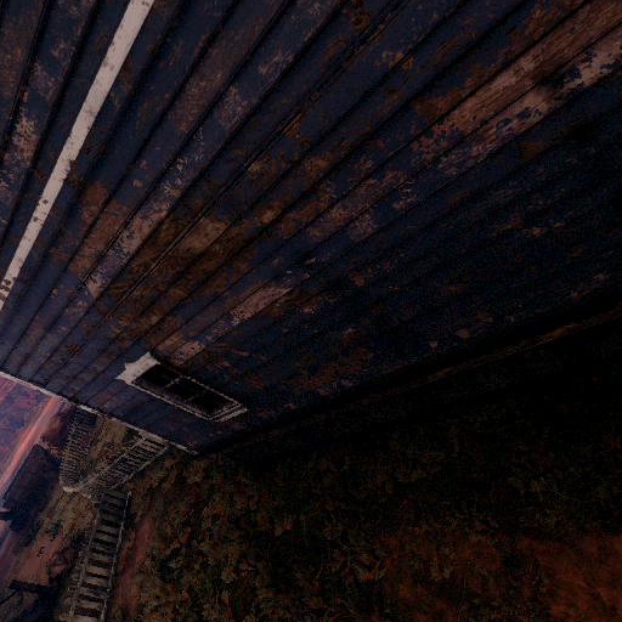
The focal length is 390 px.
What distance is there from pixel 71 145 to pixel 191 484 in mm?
8519

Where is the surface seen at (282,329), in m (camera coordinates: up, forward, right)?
(-0.20, 4.21, -0.32)

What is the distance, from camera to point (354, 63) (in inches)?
88.5

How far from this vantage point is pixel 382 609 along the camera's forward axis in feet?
15.9

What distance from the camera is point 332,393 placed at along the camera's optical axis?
5.14 metres

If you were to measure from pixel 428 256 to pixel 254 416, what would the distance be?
379 cm

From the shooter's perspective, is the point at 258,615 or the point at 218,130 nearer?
the point at 218,130

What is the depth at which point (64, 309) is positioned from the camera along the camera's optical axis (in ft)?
13.9

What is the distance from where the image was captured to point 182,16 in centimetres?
212

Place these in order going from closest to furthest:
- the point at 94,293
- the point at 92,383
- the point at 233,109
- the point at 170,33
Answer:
the point at 170,33 → the point at 233,109 → the point at 94,293 → the point at 92,383

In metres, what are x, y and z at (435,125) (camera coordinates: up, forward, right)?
(1.17, 2.51, 0.78)

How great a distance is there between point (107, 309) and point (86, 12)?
113 inches

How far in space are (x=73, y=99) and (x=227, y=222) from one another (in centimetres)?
133

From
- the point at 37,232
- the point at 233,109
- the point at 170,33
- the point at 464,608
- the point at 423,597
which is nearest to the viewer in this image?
the point at 170,33

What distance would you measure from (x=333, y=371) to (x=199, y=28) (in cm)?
362

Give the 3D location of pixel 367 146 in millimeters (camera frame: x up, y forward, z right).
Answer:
(1105, 2628, 369)

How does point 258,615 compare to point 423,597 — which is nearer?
point 423,597

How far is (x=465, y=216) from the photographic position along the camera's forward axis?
118 inches

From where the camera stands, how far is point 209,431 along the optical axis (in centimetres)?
651

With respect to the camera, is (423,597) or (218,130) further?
(423,597)

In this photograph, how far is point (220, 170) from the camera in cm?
283

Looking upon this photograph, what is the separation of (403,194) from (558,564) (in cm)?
378

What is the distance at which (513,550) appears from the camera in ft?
13.8
